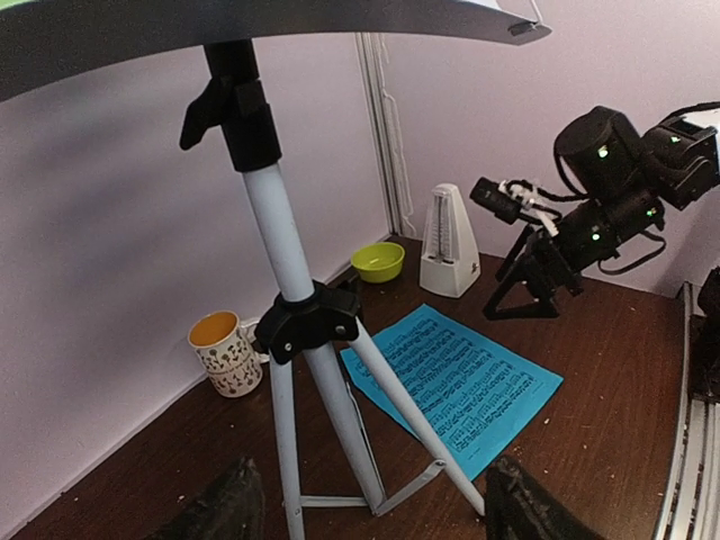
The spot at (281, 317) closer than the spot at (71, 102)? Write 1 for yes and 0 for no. 1
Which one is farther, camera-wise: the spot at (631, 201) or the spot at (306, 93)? spot at (306, 93)
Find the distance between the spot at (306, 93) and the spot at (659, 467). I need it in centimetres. 86.1
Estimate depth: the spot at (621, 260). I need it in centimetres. 66.3
